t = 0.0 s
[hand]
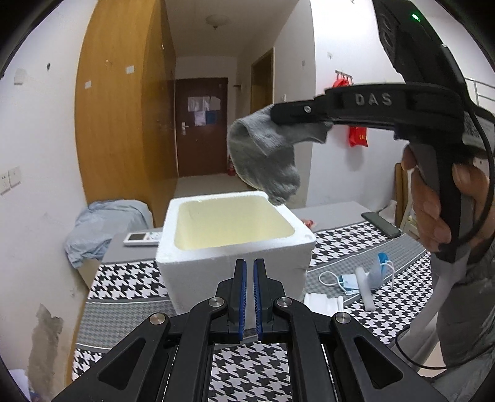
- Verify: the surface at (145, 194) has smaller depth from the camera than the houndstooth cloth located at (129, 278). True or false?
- false
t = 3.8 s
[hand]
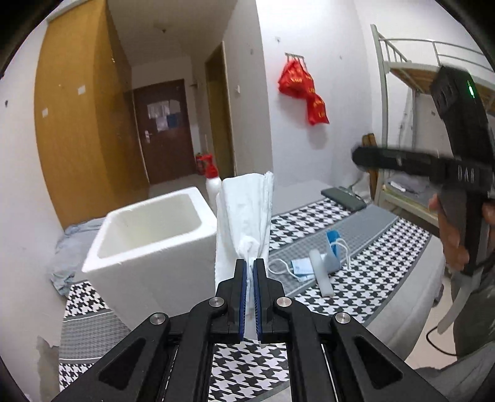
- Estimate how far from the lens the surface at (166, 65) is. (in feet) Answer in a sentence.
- The distance between the lens and the surface at (166, 65) is 8.5 ft.
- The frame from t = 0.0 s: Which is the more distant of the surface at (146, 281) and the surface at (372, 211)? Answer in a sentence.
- Measured from the camera, the farther of the surface at (146, 281) and the surface at (372, 211) is the surface at (372, 211).
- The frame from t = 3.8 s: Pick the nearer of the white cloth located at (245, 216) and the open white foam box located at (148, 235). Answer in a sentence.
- Of the white cloth located at (245, 216) and the open white foam box located at (148, 235), the one in front from the camera's view is the white cloth.
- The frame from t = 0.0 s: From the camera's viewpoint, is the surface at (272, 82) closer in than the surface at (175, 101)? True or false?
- true
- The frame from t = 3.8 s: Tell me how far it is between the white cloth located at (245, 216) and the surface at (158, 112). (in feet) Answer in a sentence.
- The real-world distance between the white cloth located at (245, 216) and the surface at (158, 112) is approximately 12.7 ft.
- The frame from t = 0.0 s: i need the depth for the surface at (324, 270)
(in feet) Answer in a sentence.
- The scene depth at the surface at (324, 270) is 1.3 ft.
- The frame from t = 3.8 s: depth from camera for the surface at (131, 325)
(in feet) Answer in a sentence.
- Seen from the camera, the surface at (131, 325) lies at a depth of 0.7 ft.
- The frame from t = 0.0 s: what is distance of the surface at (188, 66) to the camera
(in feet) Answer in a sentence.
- The surface at (188, 66) lies at roughly 9.0 ft from the camera.
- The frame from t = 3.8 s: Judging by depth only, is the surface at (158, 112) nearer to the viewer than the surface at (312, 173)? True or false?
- false
